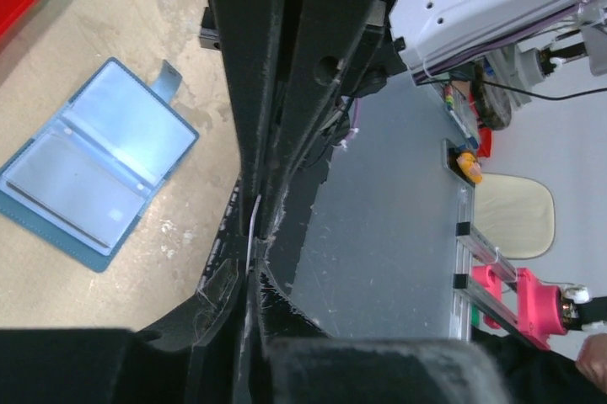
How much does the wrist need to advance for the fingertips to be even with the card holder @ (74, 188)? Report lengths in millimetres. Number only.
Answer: 119
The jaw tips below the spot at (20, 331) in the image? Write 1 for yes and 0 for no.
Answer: 0
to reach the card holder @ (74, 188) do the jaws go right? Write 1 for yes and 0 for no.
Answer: 0
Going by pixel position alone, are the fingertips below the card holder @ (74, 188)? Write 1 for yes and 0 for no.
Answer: 1
